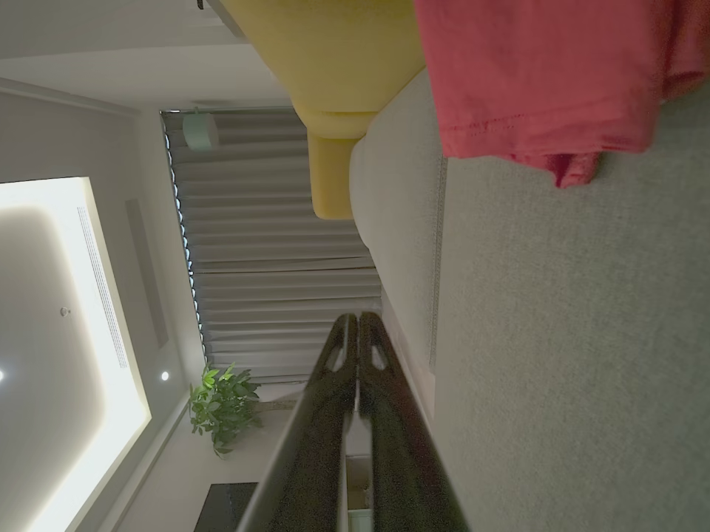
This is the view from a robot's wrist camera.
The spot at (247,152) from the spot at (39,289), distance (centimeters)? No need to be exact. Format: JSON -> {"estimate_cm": 201}
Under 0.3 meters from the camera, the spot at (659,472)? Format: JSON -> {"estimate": true}
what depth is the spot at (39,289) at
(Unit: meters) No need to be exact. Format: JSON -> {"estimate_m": 2.31}
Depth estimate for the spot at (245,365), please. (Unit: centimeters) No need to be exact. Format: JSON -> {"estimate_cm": 411}
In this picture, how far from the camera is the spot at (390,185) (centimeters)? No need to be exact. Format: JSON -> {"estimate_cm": 80}
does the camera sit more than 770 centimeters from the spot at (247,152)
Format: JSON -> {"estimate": false}
